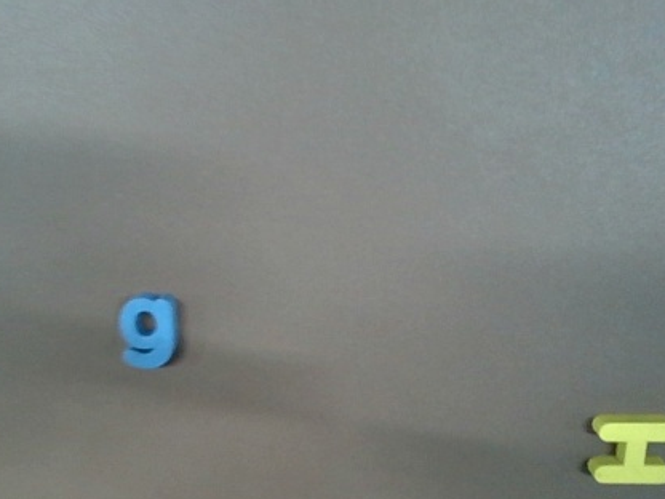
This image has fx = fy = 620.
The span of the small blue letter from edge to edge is 26 mm.
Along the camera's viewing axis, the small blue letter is 273 mm out.
